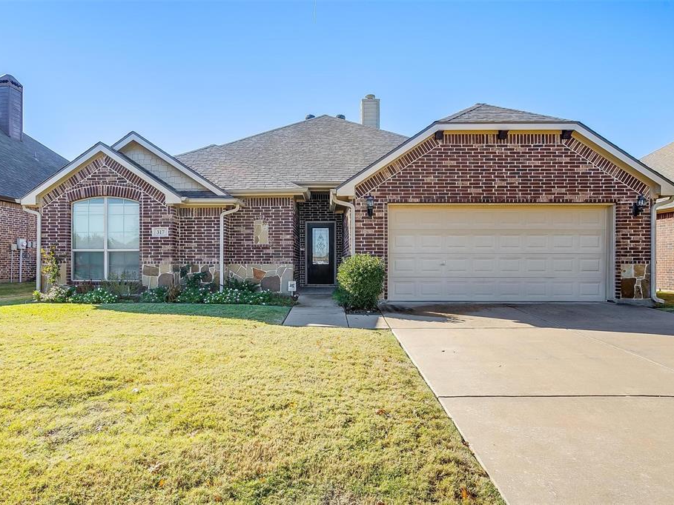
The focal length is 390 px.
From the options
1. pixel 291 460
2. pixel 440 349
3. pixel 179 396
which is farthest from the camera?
pixel 440 349

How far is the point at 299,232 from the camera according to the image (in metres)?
12.9

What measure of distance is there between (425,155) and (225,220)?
548 centimetres

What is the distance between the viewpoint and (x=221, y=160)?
1280 centimetres

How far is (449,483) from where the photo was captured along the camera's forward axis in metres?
2.41

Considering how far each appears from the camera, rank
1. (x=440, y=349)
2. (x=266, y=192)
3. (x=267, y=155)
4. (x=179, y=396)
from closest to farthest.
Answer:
1. (x=179, y=396)
2. (x=440, y=349)
3. (x=266, y=192)
4. (x=267, y=155)

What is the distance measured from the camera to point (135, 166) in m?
9.86

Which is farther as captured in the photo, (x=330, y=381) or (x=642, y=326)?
(x=642, y=326)

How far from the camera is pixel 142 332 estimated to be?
587cm

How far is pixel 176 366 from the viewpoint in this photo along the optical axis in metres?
4.30

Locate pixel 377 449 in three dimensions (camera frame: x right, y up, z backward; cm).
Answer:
(28, -136, -274)

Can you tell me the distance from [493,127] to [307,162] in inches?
230

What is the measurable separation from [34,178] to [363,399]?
67.0 feet

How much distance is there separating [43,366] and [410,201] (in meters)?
7.56

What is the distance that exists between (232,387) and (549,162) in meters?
9.01

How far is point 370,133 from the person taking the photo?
14984 millimetres

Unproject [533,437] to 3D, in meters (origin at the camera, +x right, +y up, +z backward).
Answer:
(1.48, -1.40, -3.01)

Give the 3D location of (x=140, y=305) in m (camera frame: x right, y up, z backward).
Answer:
(-4.33, -1.16, -8.58)

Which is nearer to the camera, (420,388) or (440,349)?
(420,388)

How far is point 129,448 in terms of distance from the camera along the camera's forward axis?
8.80ft

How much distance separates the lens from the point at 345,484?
2379mm

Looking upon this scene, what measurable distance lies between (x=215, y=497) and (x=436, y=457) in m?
1.42

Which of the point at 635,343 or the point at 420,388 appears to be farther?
the point at 635,343
